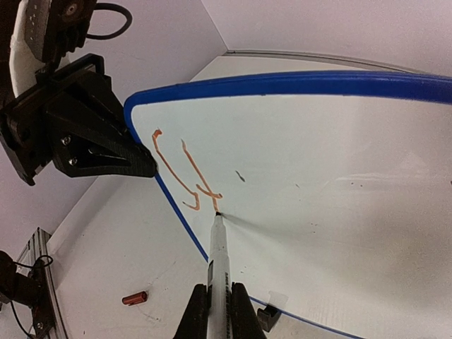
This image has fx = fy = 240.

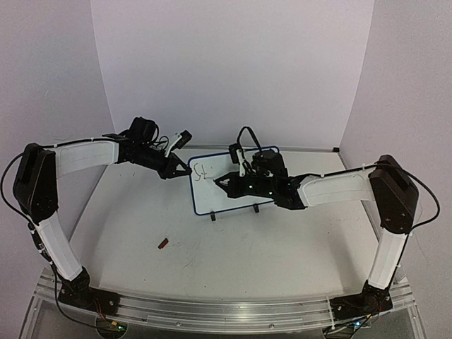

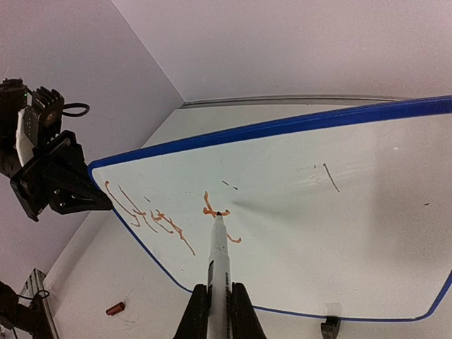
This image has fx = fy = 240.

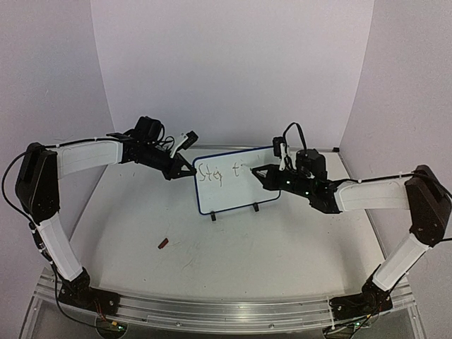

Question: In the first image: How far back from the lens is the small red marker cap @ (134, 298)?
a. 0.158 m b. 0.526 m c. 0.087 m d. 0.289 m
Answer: d.

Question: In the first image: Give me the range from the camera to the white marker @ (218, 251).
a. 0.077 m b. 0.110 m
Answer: b.

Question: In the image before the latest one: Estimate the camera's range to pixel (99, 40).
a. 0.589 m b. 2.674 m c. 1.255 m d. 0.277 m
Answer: a.

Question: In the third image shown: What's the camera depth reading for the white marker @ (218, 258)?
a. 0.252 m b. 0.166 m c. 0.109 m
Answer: c.

